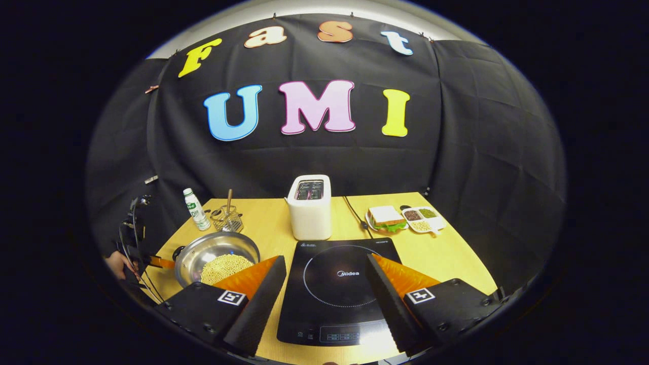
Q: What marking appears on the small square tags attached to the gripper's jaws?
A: The tags bear a black-and-white geometric pattern resembling a fiducial marker.
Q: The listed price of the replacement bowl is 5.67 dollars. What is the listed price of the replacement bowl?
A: 5.67 dollars
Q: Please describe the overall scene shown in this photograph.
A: A wide-angle view shows a light wooden table holding kitchen items, with two gripper jaws reaching in from the lower edge. Black fabric hangs behind the table and carries large colourful letters.
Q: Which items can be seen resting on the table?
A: A cooktop, a white appliance, a metal bowl, a bottle, a sandwich and a sectioned tray.
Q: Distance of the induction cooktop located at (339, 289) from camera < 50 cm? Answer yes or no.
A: yes
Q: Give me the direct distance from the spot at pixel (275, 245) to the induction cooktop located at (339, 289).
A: 28.3 cm or so.
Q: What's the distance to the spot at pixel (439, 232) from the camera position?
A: About 43.4 cm.
